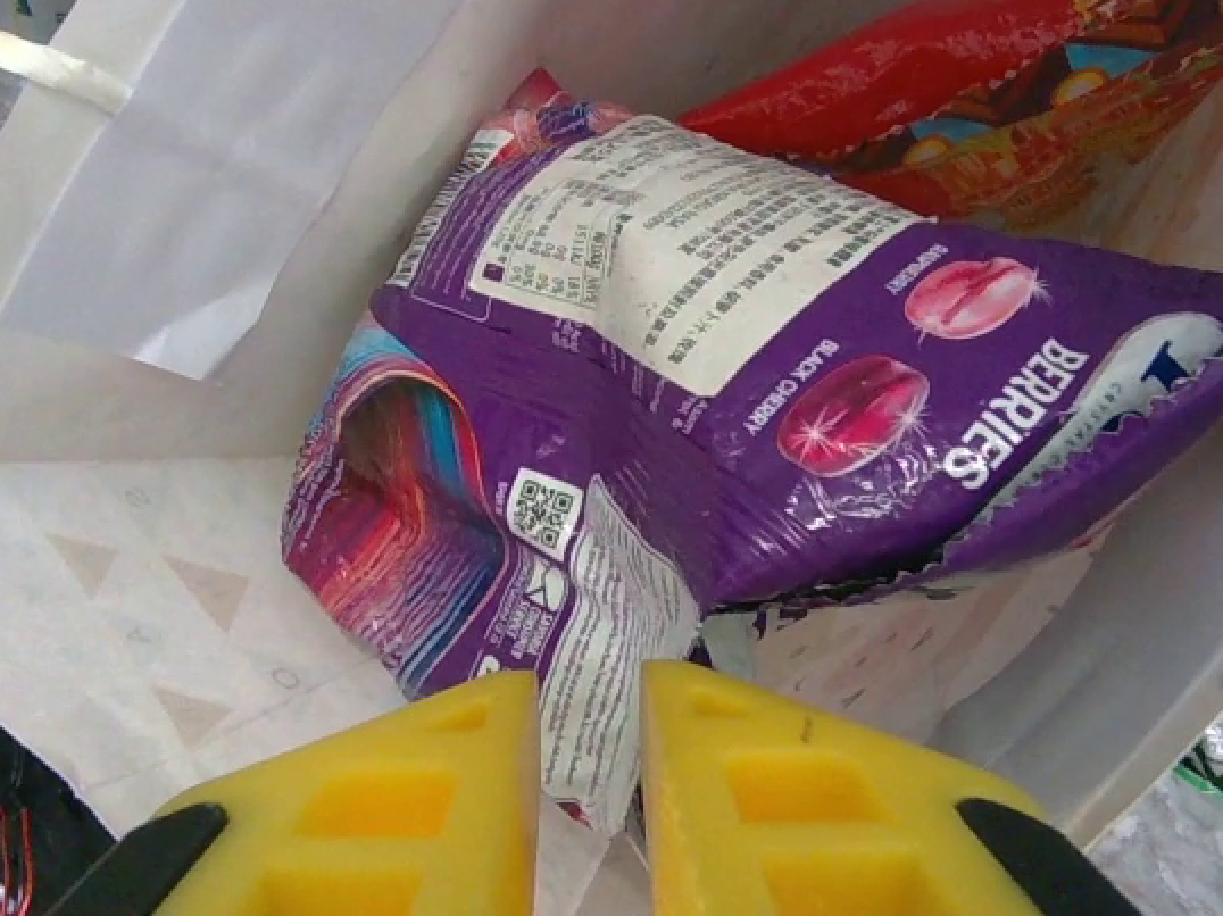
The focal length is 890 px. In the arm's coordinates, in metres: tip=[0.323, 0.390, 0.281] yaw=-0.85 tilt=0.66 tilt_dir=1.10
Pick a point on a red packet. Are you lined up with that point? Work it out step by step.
Red packet: at (989, 76)
Going straight down, the gripper lands at: (645, 665)
Error right in the image: about 0.058 m
Error up in the image: about 0.096 m
Image right, in the arm's axes = (cos(yaw), sin(yaw)) = (cos(-0.85), sin(-0.85)) = (0.660, -0.751)
Image up, in the arm's axes = (-sin(yaw), cos(yaw)) = (0.751, 0.660)
Move = error right * image right + error up * image up = 0.058 * (0.660, -0.751) + 0.096 * (0.751, 0.660) = (0.110, 0.020) m
Goal = tip + move = (0.323, 0.390) + (0.110, 0.020) = (0.433, 0.410) m
Length of the move = sqrt(0.110^2 + 0.020^2) = 0.112 m
Lined up (within 0.02 m)? 0.112 >= 0.02, so no
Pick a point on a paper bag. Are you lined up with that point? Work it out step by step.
Paper bag: at (144, 576)
Going straight down, the gripper lands at: (645, 665)
Error right in the image: about -0.080 m
Error up in the image: about 0.012 m
Image right, in the arm's axes = (cos(yaw), sin(yaw)) = (cos(-0.85), sin(-0.85)) = (0.660, -0.751)
Image up, in the arm's axes = (-sin(yaw), cos(yaw)) = (0.751, 0.660)
Move = error right * image right + error up * image up = -0.080 * (0.660, -0.751) + 0.012 * (0.751, 0.660) = (-0.044, 0.068) m
Goal = tip + move = (0.323, 0.390) + (-0.044, 0.068) = (0.279, 0.458) m
Length of the move = sqrt((-0.044)^2 + 0.068^2) = 0.081 m
Lined up (within 0.02 m)? 0.081 >= 0.02, so no
